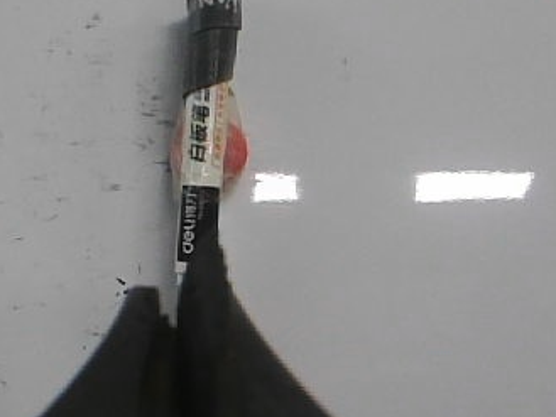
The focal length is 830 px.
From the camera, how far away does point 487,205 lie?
0.338m

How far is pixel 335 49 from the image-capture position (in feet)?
1.092

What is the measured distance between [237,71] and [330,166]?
0.053m

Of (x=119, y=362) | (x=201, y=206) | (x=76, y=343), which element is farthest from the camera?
(x=76, y=343)

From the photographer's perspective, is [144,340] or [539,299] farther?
[539,299]

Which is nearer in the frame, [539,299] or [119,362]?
[119,362]

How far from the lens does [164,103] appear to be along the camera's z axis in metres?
0.325

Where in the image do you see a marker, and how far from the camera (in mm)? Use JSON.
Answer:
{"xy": [210, 125], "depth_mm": 274}

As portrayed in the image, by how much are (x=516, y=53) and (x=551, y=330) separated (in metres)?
0.109

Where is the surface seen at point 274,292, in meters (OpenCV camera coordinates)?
(-0.002, 0.033, 0.328)

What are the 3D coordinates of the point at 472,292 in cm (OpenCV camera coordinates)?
(7.4, 3.2, 33.5)

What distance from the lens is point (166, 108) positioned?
325 mm

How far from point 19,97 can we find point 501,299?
0.670 feet

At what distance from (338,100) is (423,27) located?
4.5 cm

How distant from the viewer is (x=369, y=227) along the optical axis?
0.332m

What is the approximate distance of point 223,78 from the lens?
0.917ft

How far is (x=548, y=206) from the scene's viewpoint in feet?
1.116

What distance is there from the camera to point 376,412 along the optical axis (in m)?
0.331
